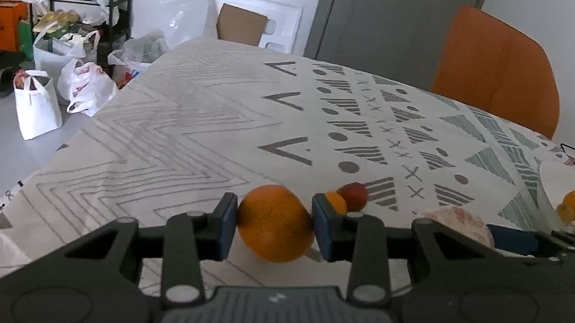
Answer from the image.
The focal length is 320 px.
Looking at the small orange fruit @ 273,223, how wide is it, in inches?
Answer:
roughly 1.2 inches
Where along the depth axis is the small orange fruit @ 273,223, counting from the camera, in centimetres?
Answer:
roughly 13.2 centimetres
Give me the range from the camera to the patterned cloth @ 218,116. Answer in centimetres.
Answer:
roughly 28.7 centimetres
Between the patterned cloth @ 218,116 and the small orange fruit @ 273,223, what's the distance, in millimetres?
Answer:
roughly 171 millimetres
